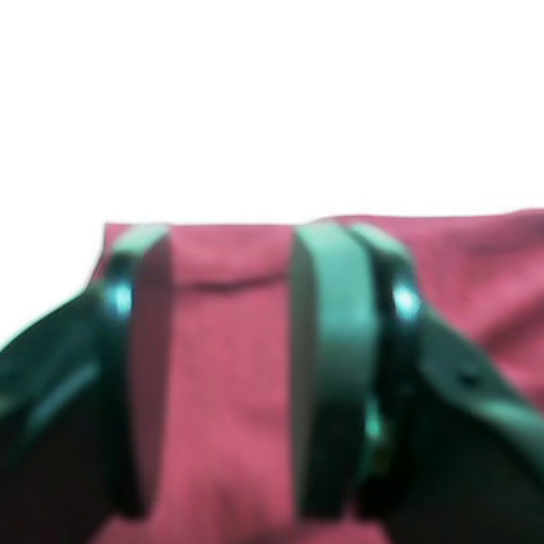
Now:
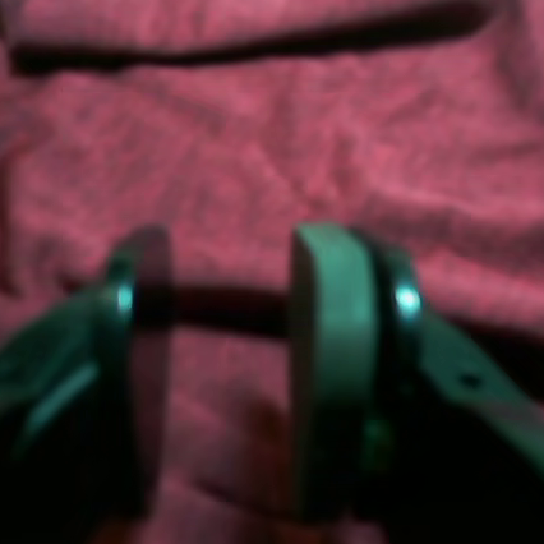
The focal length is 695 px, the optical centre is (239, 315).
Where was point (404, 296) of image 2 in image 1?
on the gripper
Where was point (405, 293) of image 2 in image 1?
on the gripper
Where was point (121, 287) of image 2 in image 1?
on the gripper
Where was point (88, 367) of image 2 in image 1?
on the gripper
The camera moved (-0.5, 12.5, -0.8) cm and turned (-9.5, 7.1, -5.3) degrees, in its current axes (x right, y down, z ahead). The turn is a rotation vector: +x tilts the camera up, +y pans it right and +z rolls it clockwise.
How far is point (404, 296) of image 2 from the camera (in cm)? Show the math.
Same point in image 1: it moves with the camera, so can't triangulate
Depth by eye ≈ 9.3 cm
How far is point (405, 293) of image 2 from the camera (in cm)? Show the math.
Same point in image 1: it moves with the camera, so can't triangulate
Depth by eye ≈ 9.3 cm
